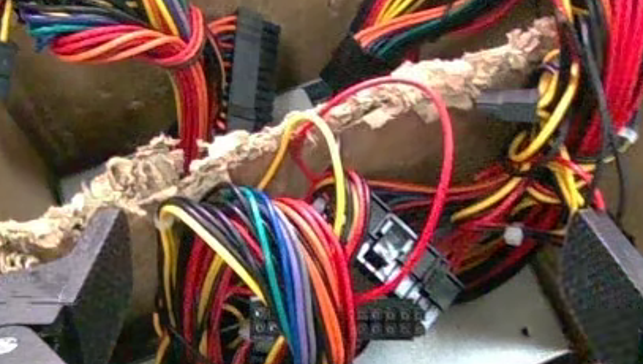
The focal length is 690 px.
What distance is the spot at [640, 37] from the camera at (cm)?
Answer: 16.7 cm.
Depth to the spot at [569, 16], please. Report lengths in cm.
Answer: 17.0 cm.
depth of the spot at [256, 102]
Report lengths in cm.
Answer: 23.7 cm.
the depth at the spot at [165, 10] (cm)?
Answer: 19.2 cm.
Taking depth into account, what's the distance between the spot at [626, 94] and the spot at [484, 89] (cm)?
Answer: 3.5 cm.
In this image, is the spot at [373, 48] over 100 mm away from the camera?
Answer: Yes.
